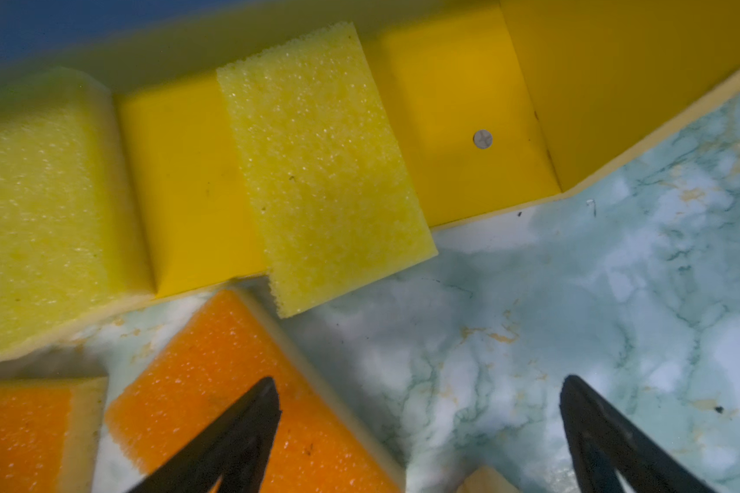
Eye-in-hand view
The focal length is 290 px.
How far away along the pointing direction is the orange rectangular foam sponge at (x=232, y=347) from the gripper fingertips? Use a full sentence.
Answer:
The approach-axis offset between the TCP and the orange rectangular foam sponge at (x=232, y=347) is 3.0 centimetres.
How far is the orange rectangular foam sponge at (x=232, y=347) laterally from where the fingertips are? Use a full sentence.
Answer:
To line the gripper up with the orange rectangular foam sponge at (x=232, y=347), it needs to move 7.9 centimetres to the left.
